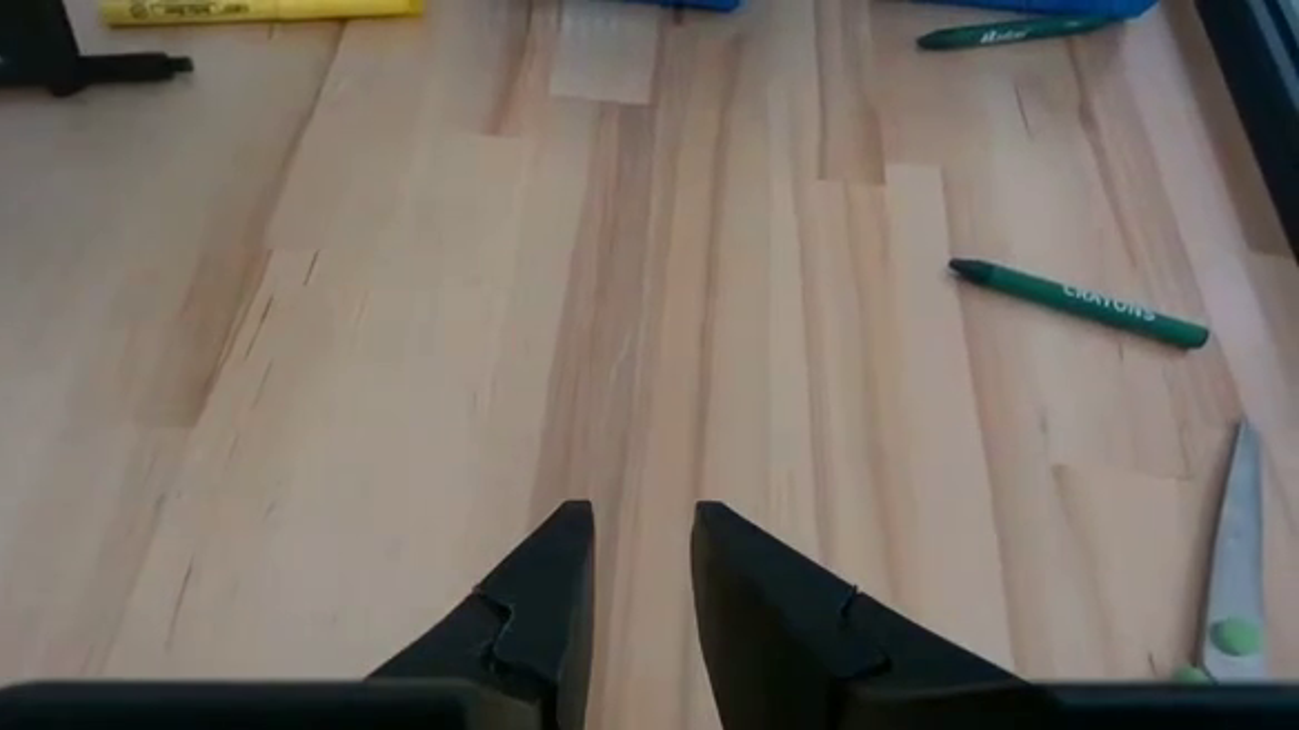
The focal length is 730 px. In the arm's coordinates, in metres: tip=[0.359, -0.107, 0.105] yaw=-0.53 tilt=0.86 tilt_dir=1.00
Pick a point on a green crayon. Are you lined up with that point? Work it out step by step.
Green crayon: at (1079, 301)
Going straight down, the gripper lands at: (601, 653)
Error right in the image ≈ 0.172 m
Error up in the image ≈ 0.119 m
Image right, in the arm's axes = (cos(yaw), sin(yaw)) = (cos(-0.53), sin(-0.53)) = (0.863, -0.506)
Image up, in the arm's axes = (-sin(yaw), cos(yaw)) = (0.506, 0.863)
Move = error right · image right + error up · image up = 0.172 · (0.863, -0.506) + 0.119 · (0.506, 0.863) = (0.209, 0.016) m
Goal = tip + move = (0.359, -0.107) + (0.209, 0.016) = (0.568, -0.091) m
Length of the move = √(0.209² + 0.016²) = 0.210 m
Lined up (within 0.02 m)? 0.210 ≥ 0.02, so no
